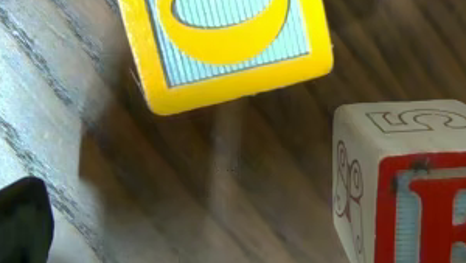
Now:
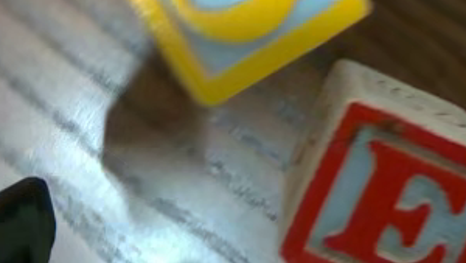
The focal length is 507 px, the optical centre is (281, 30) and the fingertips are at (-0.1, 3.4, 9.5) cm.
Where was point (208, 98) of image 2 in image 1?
[159, 109]
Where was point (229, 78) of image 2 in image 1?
[185, 95]
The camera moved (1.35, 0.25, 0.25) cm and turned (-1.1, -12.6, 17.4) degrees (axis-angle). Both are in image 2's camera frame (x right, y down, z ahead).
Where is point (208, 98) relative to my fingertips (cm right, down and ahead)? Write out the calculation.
Match in image 1: (159, 109)
Lens distortion: small
With the camera's turn undone = (159, 109) rotated by (1.1, 12.6, -17.4) degrees = (298, 113)
Disparity in x = 298 − 208 = 90 px
Pixels from centre = 298 − 281 = 17 px
Depth = (focal length × move right − pixels from centre × move ahead) ÷ disparity = (507 × 1.35 − 17 × 0.25) ÷ 90 = (684.45 − 4.25) ÷ 90 = 680.2 ÷ 90 = 7.6 cm
Right of the camera = (x − centre x) × depth ÷ focal length = (208 − 281) × 7.6 ÷ 507 = -1.1 cm
Down from the camera = (y − centre y) × depth ÷ focal length = (98 − 30) × 7.6 ÷ 507 = 1.0 cm
From the fingertips = (right, down, depth) − fingertips = (-1.1, 1.0, 7.6) − (-0.1, 3.4, 9.5) = (-1.0, -2.4, -1.9) cm
Between the fingers? no
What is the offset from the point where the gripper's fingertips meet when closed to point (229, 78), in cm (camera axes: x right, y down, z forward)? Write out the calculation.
Match in image 1: (185, 95)
Lens distortion: small
With the camera's turn undone = (185, 95) rotated by (1.1, 12.6, -17.4) degrees = (318, 93)
Disparity in x = 318 − 229 = 89 px
Pixels from centre = 318 − 281 = 37 px
Depth = (focal length × move right − pixels from centre × move ahead) ÷ disparity = (507 × 1.35 − 37 × 0.25) ÷ 89 = (684.45 − 9.25) ÷ 89 = 675.2 ÷ 89 = 7.6 cm
Right of the camera = (x − centre x) × depth ÷ focal length = (229 − 281) × 7.6 ÷ 507 = -0.8 cm
Down from the camera = (y − centre y) × depth ÷ focal length = (78 − 30) × 7.6 ÷ 507 = 0.7 cm
From the fingertips = (right, down, depth) − fingertips = (-0.8, 0.7, 7.6) − (-0.1, 3.4, 9.5) = (-0.7, -2.7, -1.9) cm
Between the fingers? no
